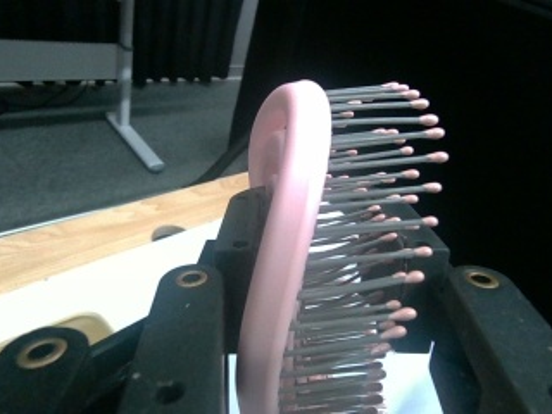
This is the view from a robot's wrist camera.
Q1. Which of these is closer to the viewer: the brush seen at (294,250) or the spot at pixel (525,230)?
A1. The brush seen at (294,250).

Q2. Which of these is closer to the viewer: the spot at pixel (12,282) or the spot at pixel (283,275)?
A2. The spot at pixel (283,275).

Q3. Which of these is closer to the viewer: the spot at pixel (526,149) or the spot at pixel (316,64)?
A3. The spot at pixel (526,149).

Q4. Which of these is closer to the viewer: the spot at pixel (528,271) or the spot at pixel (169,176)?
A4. The spot at pixel (528,271).

